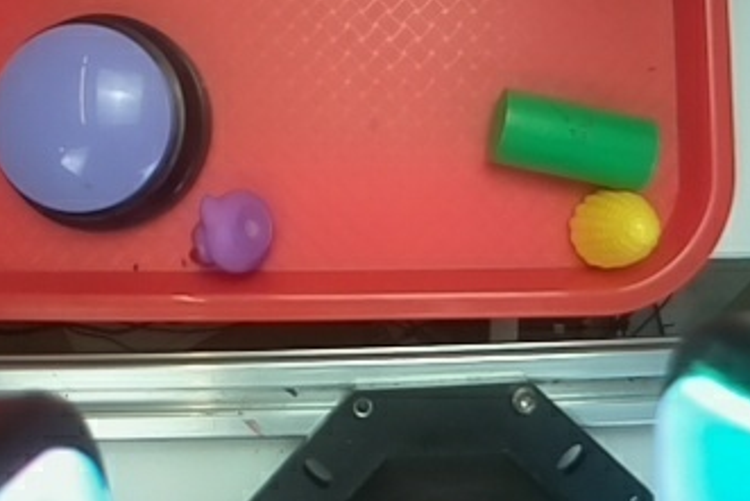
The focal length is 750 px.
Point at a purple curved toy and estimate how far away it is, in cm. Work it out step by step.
Position in the image: (234, 230)
Endpoints: (233, 191), (233, 273)
Apparent span = 273 - 191 = 82 px
Real span ≈ 3.2 cm
Distance = focal length * real span / apparent span = 750 * 3.2 / 82 = 29.3 cm
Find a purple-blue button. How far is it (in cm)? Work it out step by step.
Position in the image: (89, 114)
Endpoints: (87, 23), (87, 223)
Apparent span = 223 - 23 = 200 px
Real span ≈ 7.7 cm
Distance = focal length * real span / apparent span = 750 * 7.7 / 200 = 28.9 cm
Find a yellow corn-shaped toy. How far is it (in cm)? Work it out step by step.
Position in the image: (617, 230)
Endpoints: (569, 230), (660, 230)
Apparent span = 660 - 569 = 91 px
Real span ≈ 3.5 cm
Distance = focal length * real span / apparent span = 750 * 3.5 / 91 = 28.8 cm
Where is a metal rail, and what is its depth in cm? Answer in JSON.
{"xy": [263, 379], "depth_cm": 29.8}
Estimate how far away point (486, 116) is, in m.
0.32
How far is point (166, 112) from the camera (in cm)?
28.8
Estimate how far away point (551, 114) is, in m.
0.29
